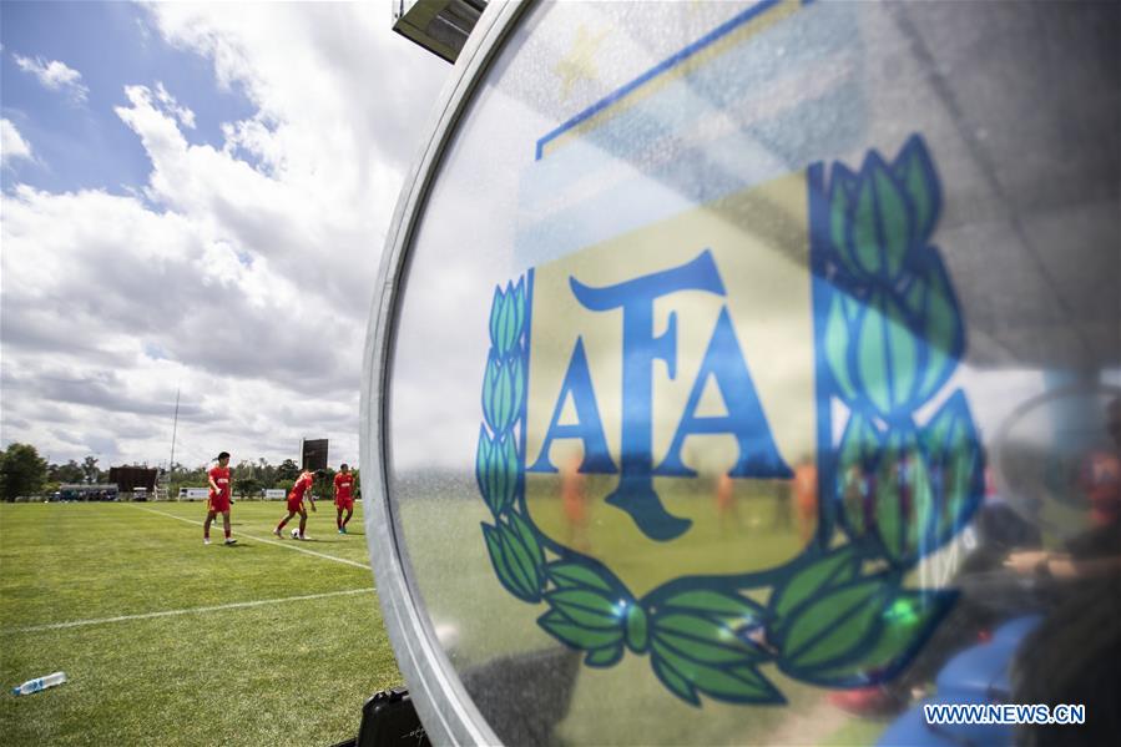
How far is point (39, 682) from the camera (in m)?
3.650
